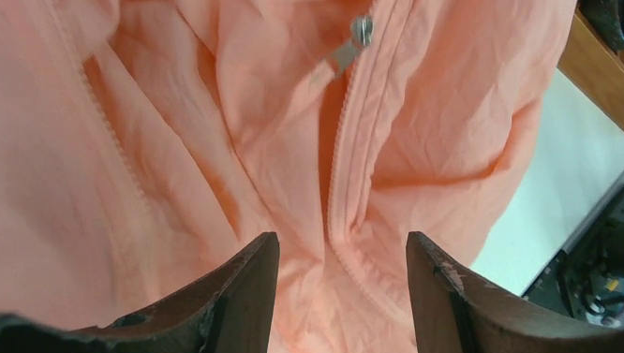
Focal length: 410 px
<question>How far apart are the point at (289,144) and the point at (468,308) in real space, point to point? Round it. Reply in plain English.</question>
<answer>They're about 13 centimeters apart.</answer>
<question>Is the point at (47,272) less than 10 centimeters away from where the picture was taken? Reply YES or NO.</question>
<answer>NO.</answer>
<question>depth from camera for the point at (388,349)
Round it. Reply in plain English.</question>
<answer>25 centimeters, roughly.</answer>
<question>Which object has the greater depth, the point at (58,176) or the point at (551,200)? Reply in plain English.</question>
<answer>Farther: the point at (551,200)</answer>
